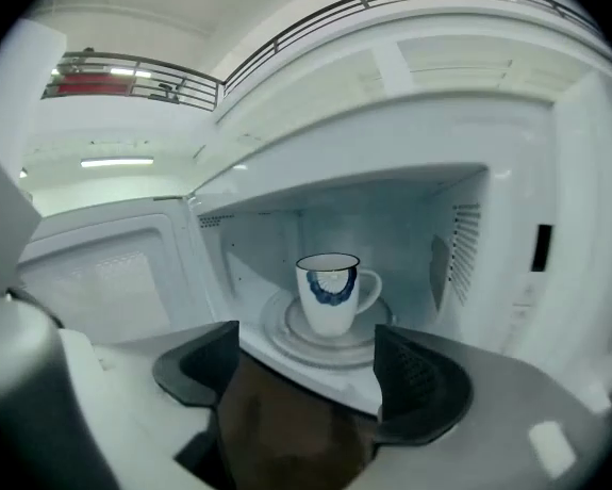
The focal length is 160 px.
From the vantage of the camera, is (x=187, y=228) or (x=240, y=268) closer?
(x=187, y=228)

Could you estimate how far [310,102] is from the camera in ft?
5.772

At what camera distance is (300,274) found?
0.538 feet

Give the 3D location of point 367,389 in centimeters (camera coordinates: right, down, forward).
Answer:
(5.5, 12.9, 10.9)

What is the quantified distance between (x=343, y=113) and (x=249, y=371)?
0.273 m

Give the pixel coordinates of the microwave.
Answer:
(519, 175)

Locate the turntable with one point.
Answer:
(285, 341)

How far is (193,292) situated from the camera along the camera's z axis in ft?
0.630

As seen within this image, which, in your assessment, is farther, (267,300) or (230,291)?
(267,300)

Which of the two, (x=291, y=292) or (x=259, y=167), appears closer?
(x=259, y=167)

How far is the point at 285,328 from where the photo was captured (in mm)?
206

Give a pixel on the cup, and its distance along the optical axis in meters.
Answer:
[331,293], 0.154 meters

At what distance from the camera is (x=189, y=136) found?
5.914 ft

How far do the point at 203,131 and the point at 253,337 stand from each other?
2814 millimetres

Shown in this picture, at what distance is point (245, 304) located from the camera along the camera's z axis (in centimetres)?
25.3

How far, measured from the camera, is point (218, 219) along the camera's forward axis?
214 mm

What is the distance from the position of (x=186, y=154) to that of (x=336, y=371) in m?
3.931

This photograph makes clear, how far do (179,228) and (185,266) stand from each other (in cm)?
5.1

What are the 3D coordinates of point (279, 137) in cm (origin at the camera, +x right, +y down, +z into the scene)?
(-1.6, -6.4, 8.7)

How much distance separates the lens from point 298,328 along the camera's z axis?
205mm
